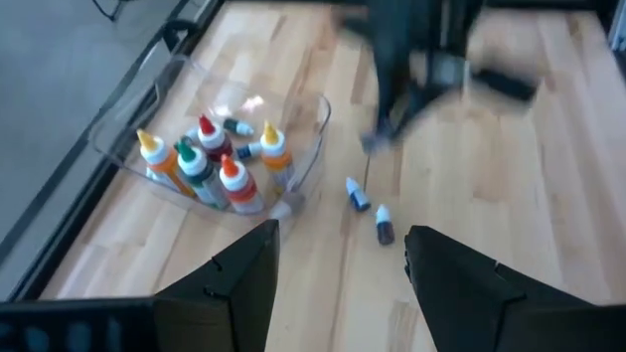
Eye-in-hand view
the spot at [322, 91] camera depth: 53.5 cm
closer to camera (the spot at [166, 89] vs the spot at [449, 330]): The spot at [449, 330]
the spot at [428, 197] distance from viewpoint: 41.1 cm
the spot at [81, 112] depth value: 185.3 cm
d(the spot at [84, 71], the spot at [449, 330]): 227.0 cm
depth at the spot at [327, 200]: 42.2 cm
